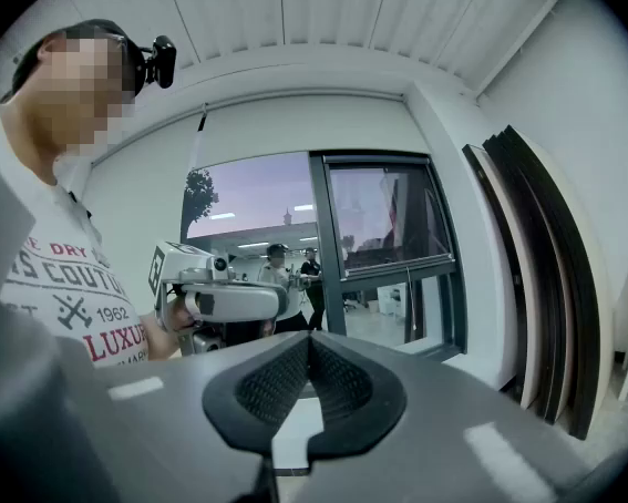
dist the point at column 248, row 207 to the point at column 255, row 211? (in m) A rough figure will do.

0.05 meters

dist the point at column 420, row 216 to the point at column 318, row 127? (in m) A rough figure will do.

0.92 meters

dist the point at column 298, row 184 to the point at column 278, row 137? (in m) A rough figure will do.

0.35 meters

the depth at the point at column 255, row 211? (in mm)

927 millimeters

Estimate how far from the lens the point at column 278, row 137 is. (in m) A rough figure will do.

0.93 meters

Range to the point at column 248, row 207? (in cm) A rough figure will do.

93 centimeters

